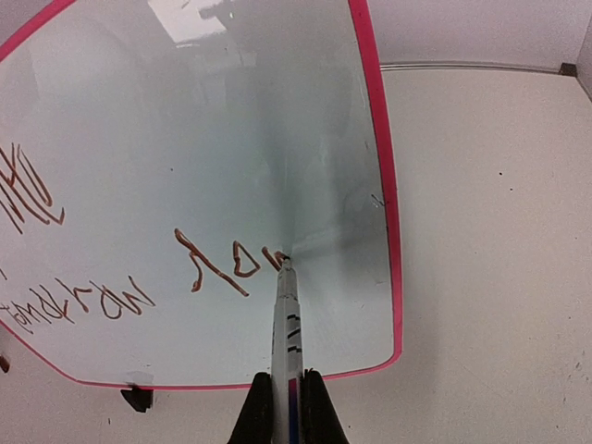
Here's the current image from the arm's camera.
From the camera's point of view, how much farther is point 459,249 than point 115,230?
around 13.3 cm

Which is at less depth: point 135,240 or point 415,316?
point 135,240

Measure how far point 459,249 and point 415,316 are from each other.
around 7.8 cm

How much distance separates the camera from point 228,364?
around 21.3 cm

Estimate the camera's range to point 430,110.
around 36.1 cm

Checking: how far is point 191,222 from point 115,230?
around 4.2 cm

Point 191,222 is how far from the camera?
around 13.5 cm

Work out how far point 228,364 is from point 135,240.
around 12.3 cm

